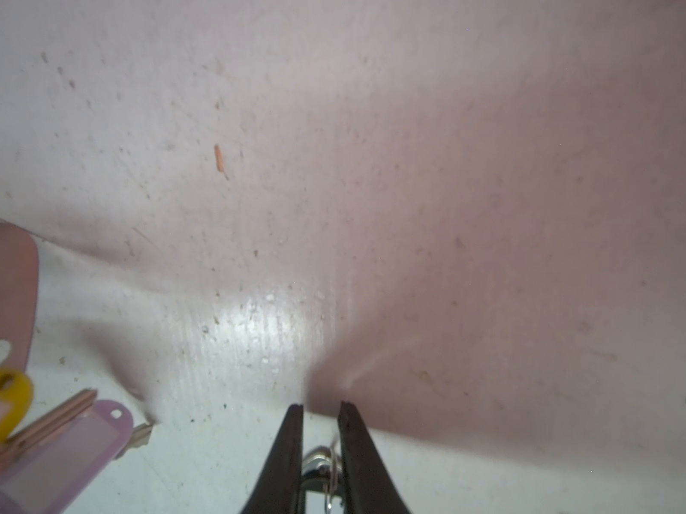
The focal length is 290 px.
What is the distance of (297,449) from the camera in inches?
2.90

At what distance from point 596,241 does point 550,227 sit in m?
0.011

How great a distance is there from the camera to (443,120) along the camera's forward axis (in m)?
0.074

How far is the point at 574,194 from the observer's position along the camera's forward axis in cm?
7.5

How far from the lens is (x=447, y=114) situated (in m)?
0.073

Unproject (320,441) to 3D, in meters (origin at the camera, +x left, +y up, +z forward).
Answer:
(0.009, -0.063, 0.106)

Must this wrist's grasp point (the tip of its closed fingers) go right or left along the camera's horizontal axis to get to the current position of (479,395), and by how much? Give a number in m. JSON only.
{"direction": "right", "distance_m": 0.051}

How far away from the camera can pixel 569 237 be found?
0.077 m

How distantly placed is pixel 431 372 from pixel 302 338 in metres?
0.042

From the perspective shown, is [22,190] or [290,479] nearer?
[290,479]

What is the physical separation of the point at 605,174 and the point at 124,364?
164mm

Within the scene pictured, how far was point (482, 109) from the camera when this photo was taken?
72 millimetres

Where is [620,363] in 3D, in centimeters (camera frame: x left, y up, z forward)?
(-7.3, -2.7, 8.4)

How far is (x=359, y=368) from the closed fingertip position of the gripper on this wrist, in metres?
0.022

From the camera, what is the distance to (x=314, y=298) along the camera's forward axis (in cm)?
9.1

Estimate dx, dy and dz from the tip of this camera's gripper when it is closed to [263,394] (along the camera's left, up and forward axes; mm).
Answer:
(20, 3, 9)

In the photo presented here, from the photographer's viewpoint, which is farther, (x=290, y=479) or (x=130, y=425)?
(x=130, y=425)

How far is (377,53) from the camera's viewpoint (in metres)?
0.071

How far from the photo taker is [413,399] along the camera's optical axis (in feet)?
0.313

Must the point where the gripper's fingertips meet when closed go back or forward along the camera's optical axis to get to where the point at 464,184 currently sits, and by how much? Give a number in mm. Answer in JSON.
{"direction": "back", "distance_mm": 17}

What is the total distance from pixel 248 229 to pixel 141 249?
4.1 centimetres

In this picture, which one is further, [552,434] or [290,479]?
[552,434]

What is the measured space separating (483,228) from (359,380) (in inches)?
2.27

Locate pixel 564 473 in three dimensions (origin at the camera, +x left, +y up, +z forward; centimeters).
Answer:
(-6.7, -6.2, 9.5)

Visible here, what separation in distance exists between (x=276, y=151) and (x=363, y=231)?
3.2 centimetres
